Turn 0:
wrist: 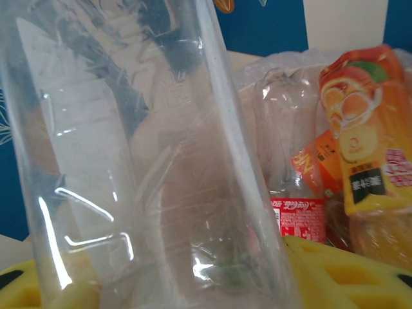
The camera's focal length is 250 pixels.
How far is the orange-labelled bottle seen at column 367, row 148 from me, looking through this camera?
0.171 meters.
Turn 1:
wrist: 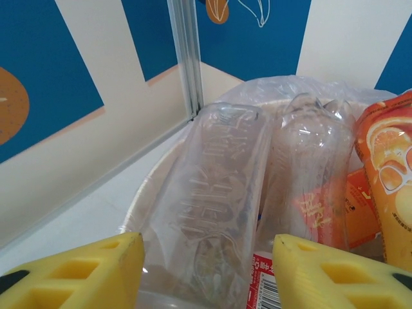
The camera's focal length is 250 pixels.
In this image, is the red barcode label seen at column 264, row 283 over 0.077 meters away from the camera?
Yep.
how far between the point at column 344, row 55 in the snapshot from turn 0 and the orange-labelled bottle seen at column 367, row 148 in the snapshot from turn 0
0.080 meters.
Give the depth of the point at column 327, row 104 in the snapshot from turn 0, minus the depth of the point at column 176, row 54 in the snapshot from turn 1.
-0.393 meters.
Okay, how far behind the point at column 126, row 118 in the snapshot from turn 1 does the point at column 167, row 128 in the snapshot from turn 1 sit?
0.121 meters.
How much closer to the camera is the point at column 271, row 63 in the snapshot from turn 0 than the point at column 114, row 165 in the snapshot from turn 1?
0.358 meters.
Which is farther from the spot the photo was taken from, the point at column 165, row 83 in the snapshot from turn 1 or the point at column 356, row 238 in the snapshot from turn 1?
The point at column 165, row 83 in the snapshot from turn 1.
